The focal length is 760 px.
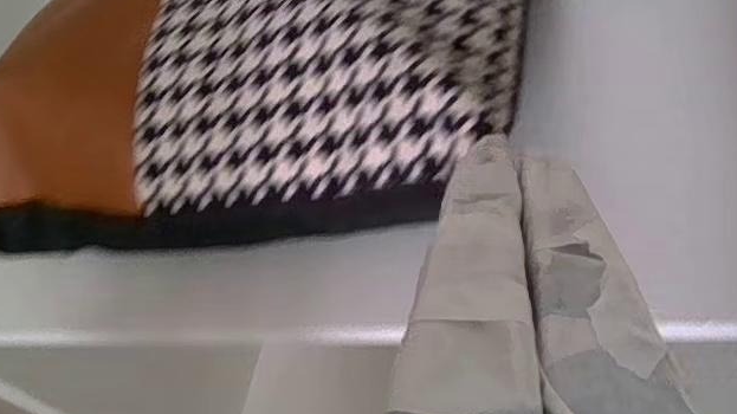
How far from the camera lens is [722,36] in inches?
17.87

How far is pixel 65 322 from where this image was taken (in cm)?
53.8

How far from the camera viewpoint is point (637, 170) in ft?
1.38

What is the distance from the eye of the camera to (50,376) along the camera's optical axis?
0.72 metres

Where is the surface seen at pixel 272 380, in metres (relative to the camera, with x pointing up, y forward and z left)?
(-0.216, 0.968, 0.116)

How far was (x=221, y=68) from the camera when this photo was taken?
1.440 ft

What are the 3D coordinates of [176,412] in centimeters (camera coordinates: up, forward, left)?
(-22.5, 85.7, 20.6)

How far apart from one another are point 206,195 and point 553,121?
0.688 feet

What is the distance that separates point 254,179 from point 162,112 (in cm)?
7.5

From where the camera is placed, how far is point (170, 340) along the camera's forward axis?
494mm

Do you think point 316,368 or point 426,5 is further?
point 316,368

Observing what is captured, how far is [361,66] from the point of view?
1.283ft

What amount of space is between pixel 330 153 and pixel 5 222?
22.4 centimetres

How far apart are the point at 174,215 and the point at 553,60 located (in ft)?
0.84

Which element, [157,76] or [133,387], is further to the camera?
[133,387]

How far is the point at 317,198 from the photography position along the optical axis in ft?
1.30

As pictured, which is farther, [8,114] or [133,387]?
[133,387]

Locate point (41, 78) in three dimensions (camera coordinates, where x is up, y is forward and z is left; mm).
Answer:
(75, 473, 191)

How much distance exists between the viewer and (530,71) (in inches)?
19.54

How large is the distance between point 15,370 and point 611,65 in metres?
0.55

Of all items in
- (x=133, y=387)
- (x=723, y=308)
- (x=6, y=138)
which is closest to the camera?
(x=723, y=308)

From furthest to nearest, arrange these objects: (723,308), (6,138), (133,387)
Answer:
(133,387) → (6,138) → (723,308)

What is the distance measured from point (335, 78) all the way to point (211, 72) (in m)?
0.08
